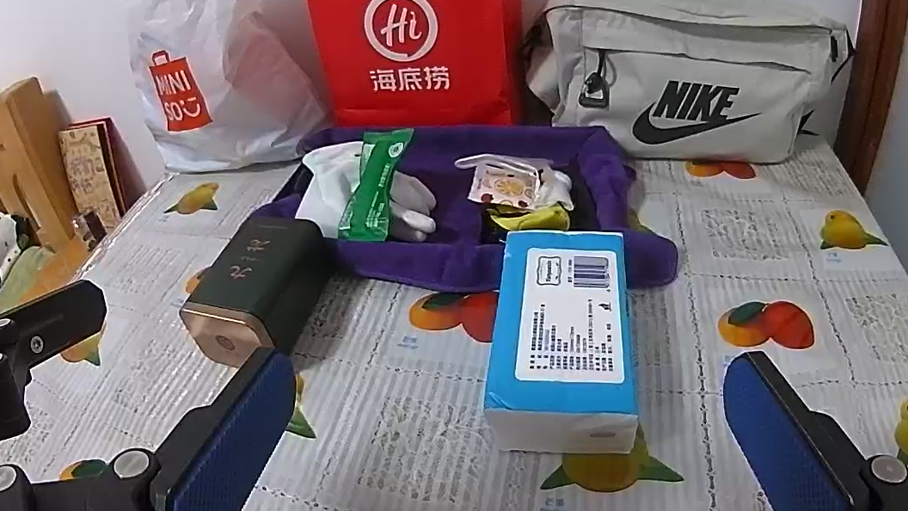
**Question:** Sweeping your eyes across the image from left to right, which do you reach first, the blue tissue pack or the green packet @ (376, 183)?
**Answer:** the green packet

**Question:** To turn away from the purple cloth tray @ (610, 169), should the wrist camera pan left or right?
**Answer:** left

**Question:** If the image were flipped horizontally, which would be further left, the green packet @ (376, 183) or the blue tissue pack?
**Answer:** the blue tissue pack

